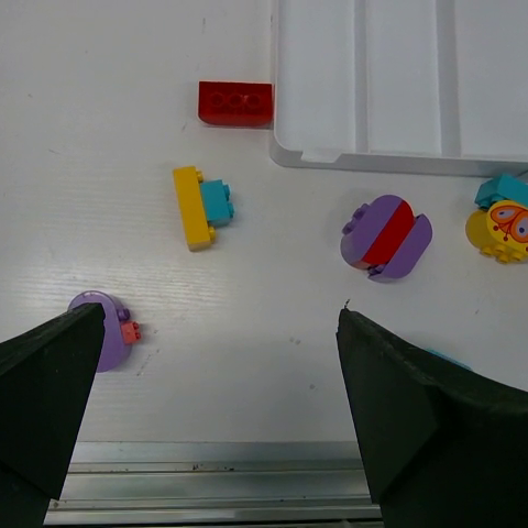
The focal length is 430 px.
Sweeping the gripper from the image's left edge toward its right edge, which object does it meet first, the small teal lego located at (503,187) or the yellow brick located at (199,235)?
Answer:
the yellow brick
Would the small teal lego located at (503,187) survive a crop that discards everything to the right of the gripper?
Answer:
no
